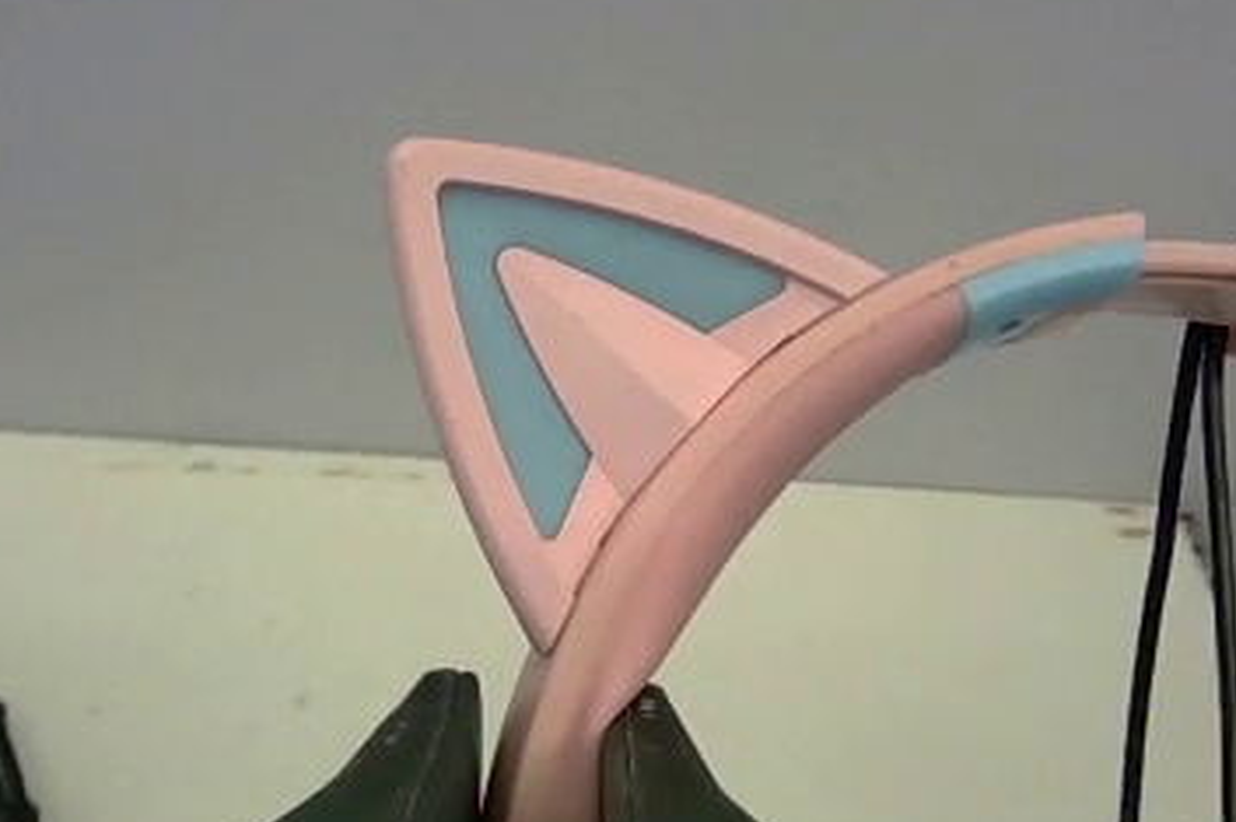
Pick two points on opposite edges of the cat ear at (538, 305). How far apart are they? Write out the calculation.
Actual size: about 4.2 cm
Endpoints: (389, 171), (680, 433)
Size in the image = sqrt((680 - 389)^2 + (433 - 171)^2) = 392 px
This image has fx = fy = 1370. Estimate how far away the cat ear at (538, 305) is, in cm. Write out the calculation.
Depth = focal length * actual size / size in the image = 1370 * 4.2 / 392 = 14.7 cm
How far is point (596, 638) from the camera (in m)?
0.128
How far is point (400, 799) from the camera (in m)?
0.104
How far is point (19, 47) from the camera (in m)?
0.543
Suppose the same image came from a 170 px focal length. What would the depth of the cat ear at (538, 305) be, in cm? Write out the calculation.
Depth = focal length * actual size / size in the image = 170 * 4.2 / 392 = 1.8 cm
